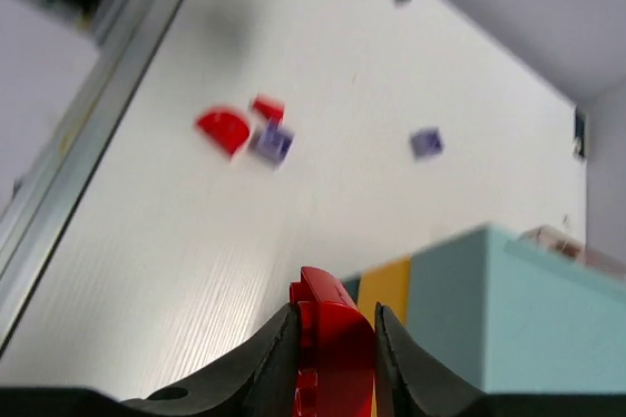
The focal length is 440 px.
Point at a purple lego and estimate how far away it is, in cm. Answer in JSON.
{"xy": [427, 144], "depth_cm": 57.6}
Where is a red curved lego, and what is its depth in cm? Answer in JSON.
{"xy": [335, 380], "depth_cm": 13.9}
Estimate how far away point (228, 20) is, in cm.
48.2
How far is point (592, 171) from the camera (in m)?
0.804
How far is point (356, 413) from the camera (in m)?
0.145
